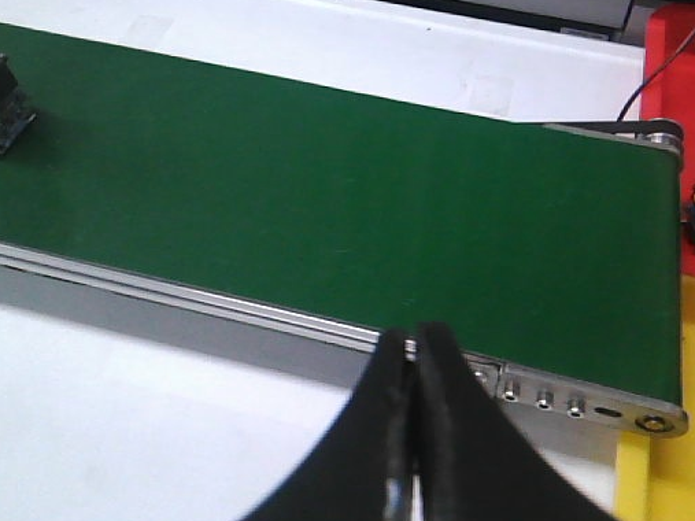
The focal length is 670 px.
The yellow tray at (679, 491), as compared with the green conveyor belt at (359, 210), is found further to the right in the image.
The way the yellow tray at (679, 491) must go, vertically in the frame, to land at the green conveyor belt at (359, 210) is up.
